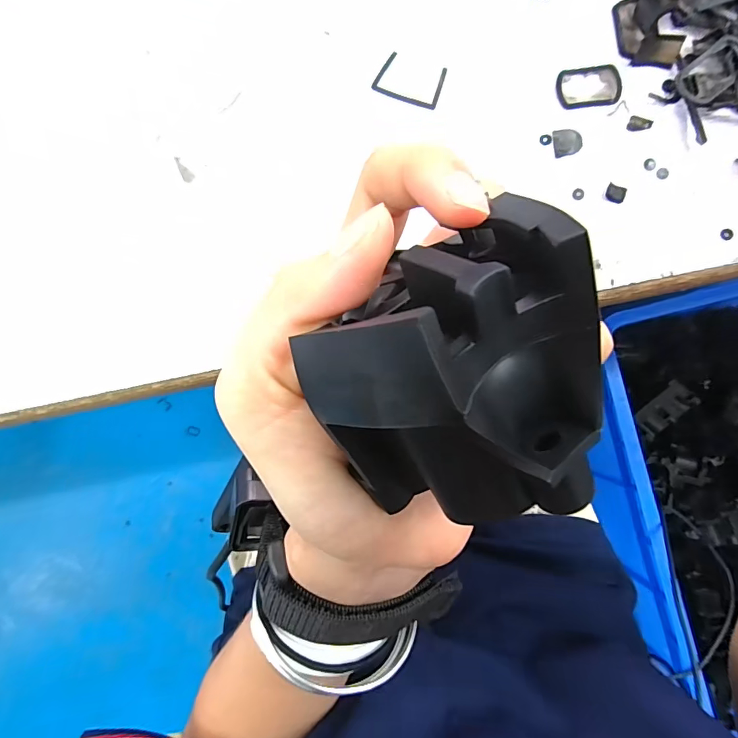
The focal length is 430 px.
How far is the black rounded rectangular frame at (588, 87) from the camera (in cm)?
16.9
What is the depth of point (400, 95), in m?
0.172
